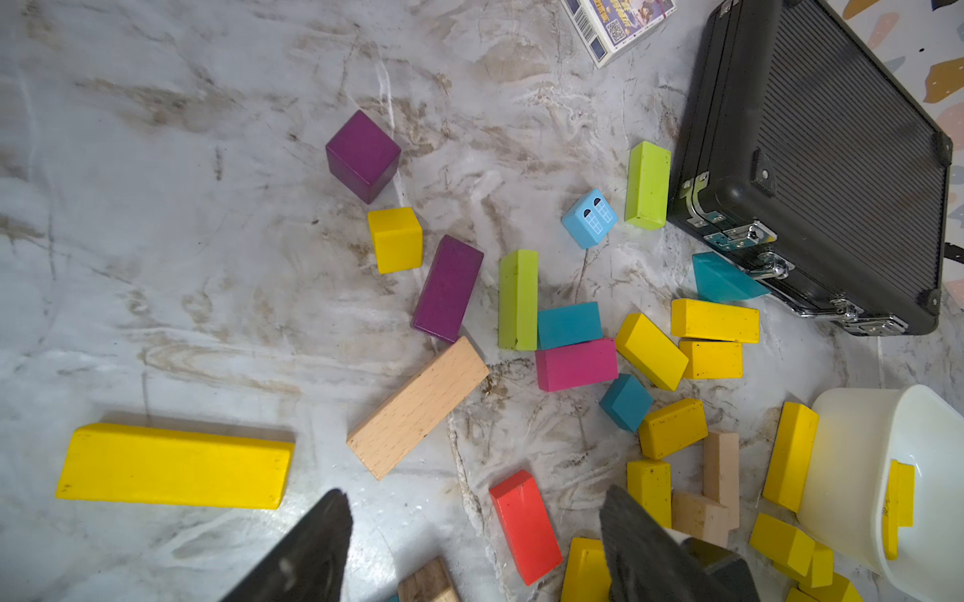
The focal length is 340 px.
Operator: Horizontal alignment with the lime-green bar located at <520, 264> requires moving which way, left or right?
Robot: right
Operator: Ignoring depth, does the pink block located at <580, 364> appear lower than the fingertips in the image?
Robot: no
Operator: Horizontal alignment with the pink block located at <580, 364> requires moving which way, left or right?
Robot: right
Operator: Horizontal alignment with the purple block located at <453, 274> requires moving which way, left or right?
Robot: left
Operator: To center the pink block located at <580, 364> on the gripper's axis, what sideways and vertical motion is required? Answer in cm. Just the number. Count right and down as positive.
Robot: 7.4, 5.2
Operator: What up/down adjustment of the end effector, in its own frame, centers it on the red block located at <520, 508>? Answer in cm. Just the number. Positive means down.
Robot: 11.7
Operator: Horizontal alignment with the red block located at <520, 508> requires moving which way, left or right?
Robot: right
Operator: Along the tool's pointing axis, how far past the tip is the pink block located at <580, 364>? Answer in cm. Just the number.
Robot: 13.7
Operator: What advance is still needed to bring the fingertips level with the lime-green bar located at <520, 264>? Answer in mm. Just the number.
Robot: 140
